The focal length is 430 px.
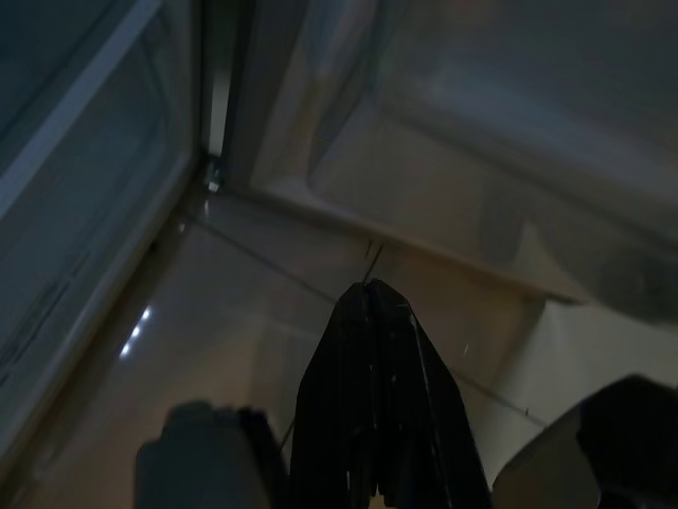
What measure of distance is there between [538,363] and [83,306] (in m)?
0.64

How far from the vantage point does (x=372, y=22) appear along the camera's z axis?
269mm

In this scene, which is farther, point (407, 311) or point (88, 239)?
point (88, 239)

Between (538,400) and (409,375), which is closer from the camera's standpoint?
(409,375)

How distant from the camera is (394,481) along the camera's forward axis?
6.7cm

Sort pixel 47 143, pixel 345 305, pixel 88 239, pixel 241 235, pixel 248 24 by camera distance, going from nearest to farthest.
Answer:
pixel 345 305
pixel 47 143
pixel 248 24
pixel 88 239
pixel 241 235

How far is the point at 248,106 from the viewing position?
38.0 centimetres

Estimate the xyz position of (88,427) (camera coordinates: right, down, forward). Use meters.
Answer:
(-0.292, 0.201, 0.493)

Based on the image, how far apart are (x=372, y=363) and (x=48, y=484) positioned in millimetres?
563

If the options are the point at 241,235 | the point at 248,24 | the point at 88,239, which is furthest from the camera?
the point at 241,235

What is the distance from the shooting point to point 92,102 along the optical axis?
270mm

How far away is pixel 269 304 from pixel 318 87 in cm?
33.4

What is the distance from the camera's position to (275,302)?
0.59m

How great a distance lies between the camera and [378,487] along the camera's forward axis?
0.231ft

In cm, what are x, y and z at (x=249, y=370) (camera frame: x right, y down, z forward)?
(-12.1, 15.4, 56.3)

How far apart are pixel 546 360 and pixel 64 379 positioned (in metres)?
0.67

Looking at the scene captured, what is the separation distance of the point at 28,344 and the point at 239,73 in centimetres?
30.1

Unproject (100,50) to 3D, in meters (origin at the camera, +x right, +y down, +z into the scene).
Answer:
(-0.155, -0.129, 0.274)

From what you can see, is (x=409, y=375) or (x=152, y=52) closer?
(x=409, y=375)

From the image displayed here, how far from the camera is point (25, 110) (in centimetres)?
25.1

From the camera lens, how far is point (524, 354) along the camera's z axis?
0.68m

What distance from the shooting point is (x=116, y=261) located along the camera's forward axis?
18.35 inches

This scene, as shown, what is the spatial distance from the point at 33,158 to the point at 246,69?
0.16m
